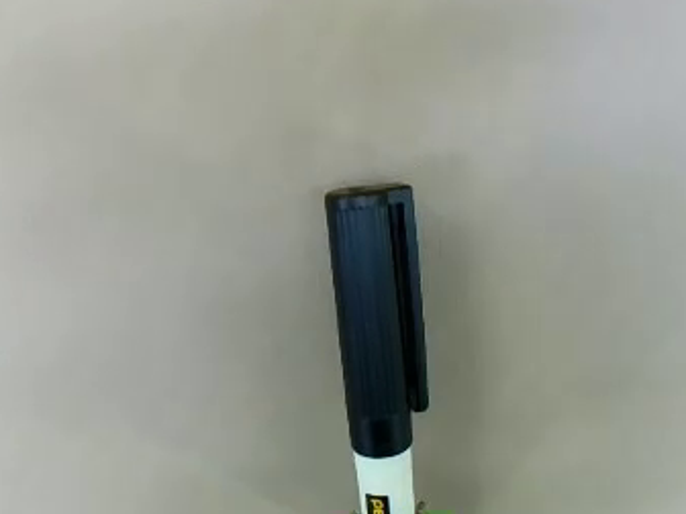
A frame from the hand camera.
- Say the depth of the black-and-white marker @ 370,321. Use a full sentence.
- The distance from the camera to the black-and-white marker @ 370,321 is 12.6 cm.
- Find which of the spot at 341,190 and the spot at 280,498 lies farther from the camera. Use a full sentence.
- In this photo, of the spot at 341,190 and the spot at 280,498, the more distant one is the spot at 280,498.
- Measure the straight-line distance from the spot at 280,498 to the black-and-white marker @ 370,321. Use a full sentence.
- A string stretched from the spot at 280,498 to the black-and-white marker @ 370,321 would measure 6.6 cm.
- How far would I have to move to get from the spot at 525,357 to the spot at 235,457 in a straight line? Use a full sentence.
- The real-world distance between the spot at 525,357 and the spot at 235,457 is approximately 7.0 cm.
